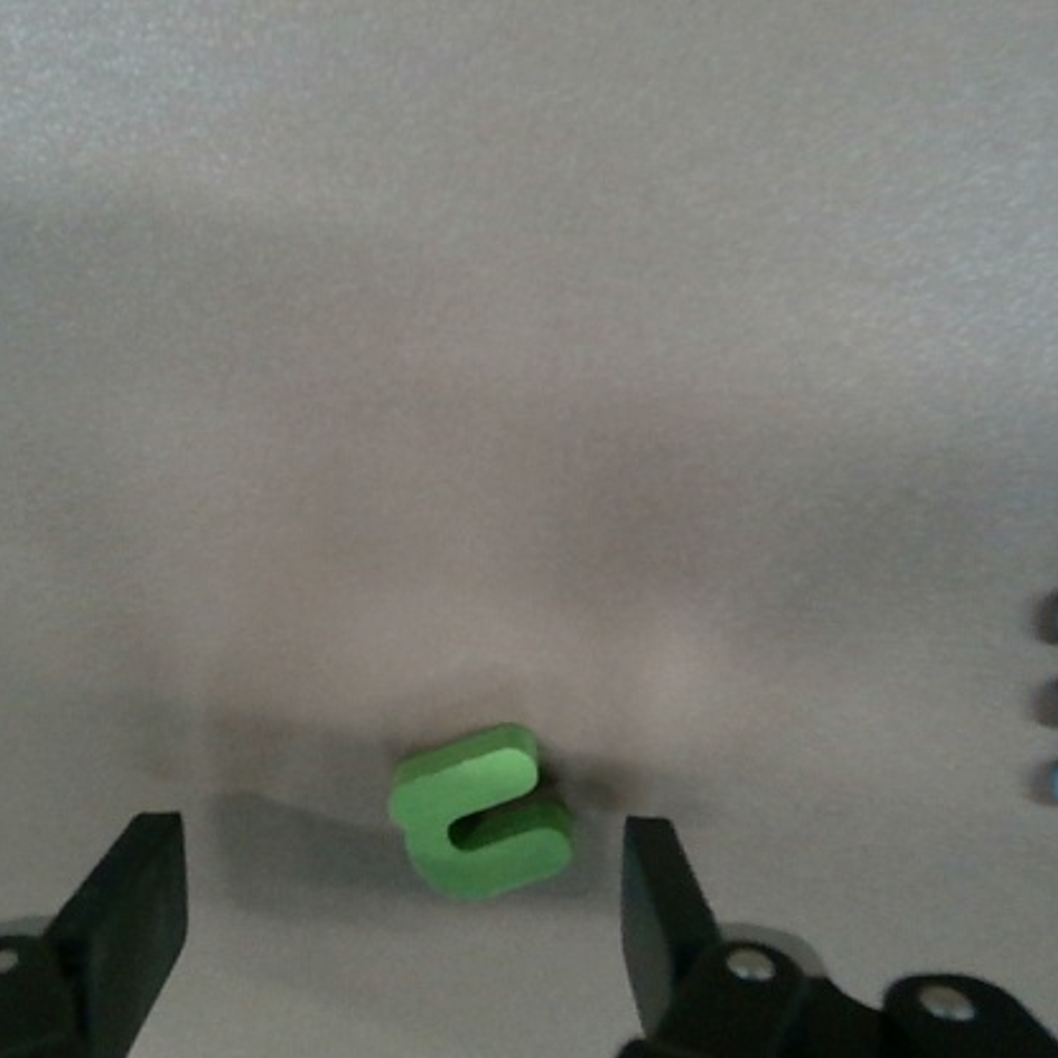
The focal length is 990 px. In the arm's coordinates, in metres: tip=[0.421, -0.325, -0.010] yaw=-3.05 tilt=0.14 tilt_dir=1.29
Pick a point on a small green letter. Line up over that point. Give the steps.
Small green letter: pixel (481, 810)
Spot straight below the gripper: (401, 892)
Offset right in the image: about 0.014 m
Offset up in the image: about 0.017 m
Image right, in the arm's axes = (cos(yaw), sin(yaw)) = (cos(-3.05), sin(-3.05)) = (-0.996, -0.091)
Image up, in the arm's axes = (-sin(yaw), cos(yaw)) = (0.091, -0.996)
Move = offset right * image right + offset up * image up = 0.014 * (-0.996, -0.091) + 0.017 * (0.091, -0.996) = (-0.012, -0.018) m
Target = tip + move = (0.421, -0.325) + (-0.012, -0.018) = (0.409, -0.343) m
Length of the move = sqrt((-0.012)^2 + (-0.018)^2) = 0.022 m
Already lined up (within 0.02 m)? 0.022 >= 0.02, so no
